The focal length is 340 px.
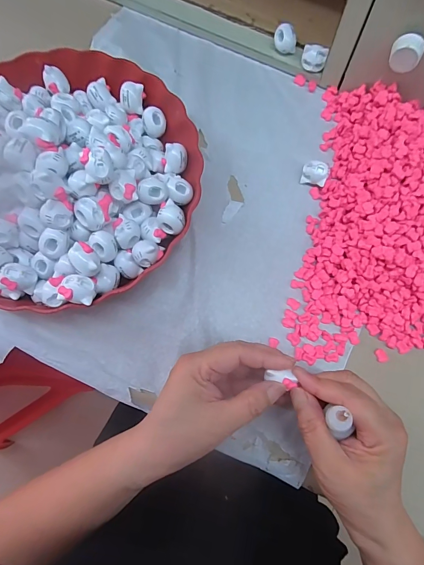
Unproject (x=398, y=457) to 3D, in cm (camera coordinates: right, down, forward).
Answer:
(11.9, 11.2, 20.6)

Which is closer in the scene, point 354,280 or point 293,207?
point 354,280

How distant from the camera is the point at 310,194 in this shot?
34.6 centimetres

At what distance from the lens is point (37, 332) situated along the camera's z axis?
0.300 metres

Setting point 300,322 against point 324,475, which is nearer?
point 324,475

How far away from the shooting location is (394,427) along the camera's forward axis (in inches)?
8.28

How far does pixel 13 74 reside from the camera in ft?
1.104

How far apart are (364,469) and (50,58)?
1.421ft

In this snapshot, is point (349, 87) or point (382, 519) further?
point (349, 87)

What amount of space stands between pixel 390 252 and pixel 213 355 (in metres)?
0.179

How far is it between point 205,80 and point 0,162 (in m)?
0.231

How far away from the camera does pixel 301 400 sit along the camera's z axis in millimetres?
235

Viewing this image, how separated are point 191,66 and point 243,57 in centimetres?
5.9

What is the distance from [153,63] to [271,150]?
0.517ft

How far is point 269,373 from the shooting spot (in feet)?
0.809

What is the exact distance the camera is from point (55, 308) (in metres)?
0.266

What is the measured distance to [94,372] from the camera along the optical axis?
29.0 cm

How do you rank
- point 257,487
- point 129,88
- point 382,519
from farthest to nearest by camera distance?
point 257,487
point 129,88
point 382,519

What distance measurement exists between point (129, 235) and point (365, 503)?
0.256 m

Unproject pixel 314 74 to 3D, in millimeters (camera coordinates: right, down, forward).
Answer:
(109, -219, 375)

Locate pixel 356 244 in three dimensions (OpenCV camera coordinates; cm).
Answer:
(13.0, -3.3, 30.5)

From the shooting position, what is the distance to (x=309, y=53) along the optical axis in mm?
362

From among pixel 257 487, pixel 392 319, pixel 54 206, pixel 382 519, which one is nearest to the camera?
pixel 382 519
